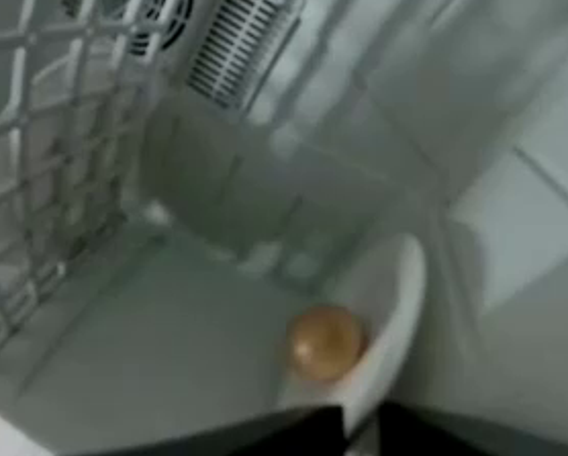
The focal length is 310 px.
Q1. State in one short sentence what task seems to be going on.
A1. The gripper seems to be using a white curved item to move or scoop up a round orange-brown object.

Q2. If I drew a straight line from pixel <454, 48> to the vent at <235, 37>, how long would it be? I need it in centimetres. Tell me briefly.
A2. Straight line: 14.3 centimeters.

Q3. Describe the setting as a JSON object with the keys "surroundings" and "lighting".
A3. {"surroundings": "pale enclosed space with smooth walls", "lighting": "dim"}

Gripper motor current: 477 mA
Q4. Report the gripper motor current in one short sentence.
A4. The gripper motor current is 477 mA.

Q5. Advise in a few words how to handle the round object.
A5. Move slowly; it could roll.

